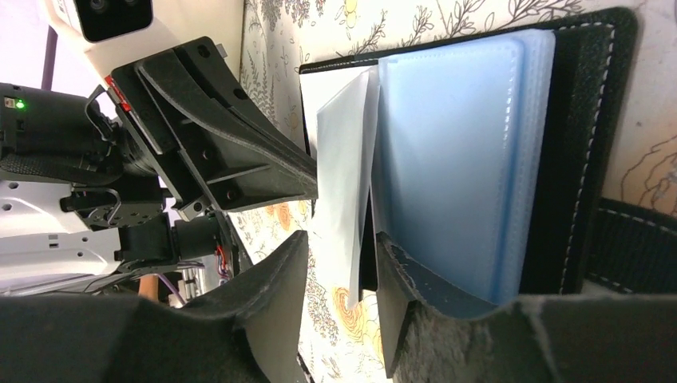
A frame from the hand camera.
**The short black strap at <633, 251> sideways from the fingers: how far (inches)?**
2.7 in right

